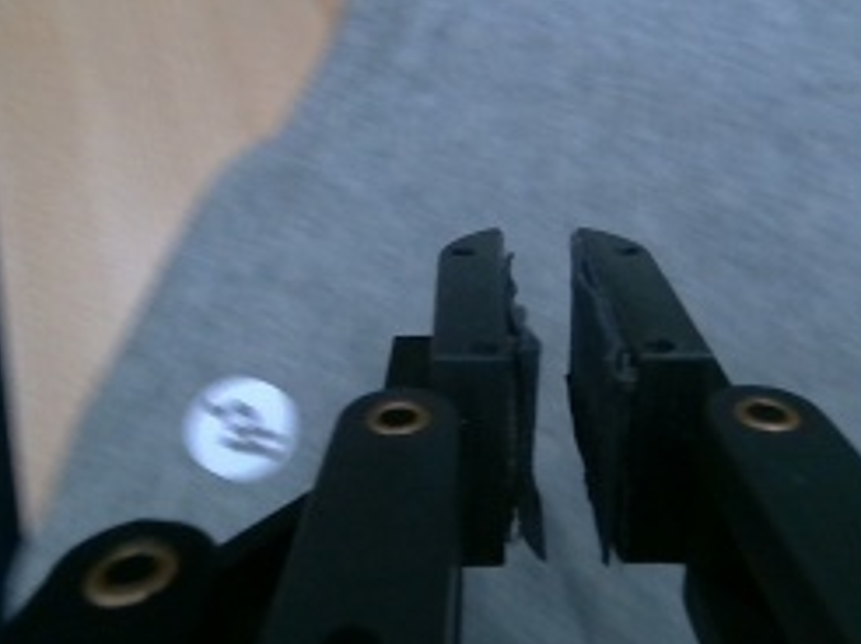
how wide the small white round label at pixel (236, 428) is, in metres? 0.021 m
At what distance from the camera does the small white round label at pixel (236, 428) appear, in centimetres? 13.9 cm
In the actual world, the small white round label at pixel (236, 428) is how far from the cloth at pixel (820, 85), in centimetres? 14.2 cm
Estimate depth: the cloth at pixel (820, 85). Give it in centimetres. 16.9 cm
